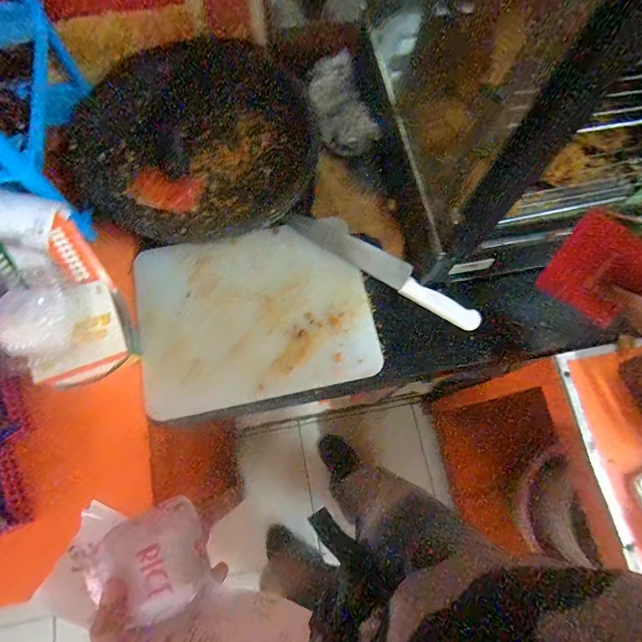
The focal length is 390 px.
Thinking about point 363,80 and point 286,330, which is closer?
point 286,330

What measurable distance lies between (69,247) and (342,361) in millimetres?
414

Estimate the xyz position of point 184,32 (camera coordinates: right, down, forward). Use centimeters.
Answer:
(-24.1, -50.8, 69.4)

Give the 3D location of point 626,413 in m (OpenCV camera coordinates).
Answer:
(0.465, 0.142, 0.601)

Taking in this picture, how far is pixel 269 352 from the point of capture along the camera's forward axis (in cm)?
61.7

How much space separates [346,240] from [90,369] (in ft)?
1.411

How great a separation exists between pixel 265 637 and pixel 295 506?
104.6 centimetres

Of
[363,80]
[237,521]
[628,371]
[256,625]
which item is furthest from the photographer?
[237,521]

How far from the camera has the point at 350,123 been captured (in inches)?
28.87

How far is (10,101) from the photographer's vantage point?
0.586 m

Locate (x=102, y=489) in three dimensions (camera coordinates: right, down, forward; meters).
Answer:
(-0.357, 0.275, 0.645)

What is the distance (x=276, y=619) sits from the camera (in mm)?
314

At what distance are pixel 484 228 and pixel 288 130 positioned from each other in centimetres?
39.2

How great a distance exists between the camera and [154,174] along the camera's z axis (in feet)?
2.262

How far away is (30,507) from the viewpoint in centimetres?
55.8

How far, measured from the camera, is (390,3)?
60.4 centimetres

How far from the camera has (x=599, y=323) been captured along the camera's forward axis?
618mm

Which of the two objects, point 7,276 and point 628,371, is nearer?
point 7,276

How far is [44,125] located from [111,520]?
0.614 metres

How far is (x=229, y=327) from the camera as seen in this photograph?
62.6cm

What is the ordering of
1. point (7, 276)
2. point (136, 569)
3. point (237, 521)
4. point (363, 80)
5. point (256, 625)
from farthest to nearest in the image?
1. point (237, 521)
2. point (363, 80)
3. point (7, 276)
4. point (256, 625)
5. point (136, 569)

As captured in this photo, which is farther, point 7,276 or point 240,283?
point 240,283

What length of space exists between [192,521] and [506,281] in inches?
23.36
